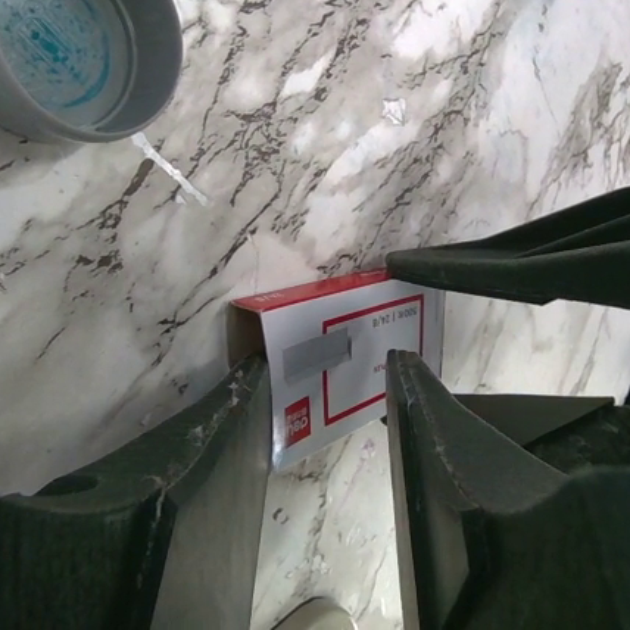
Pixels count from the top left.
### what is distance of the small white-and-red box at <326, 327> to the camera
Round it. Spell it out.
fifteen centimetres

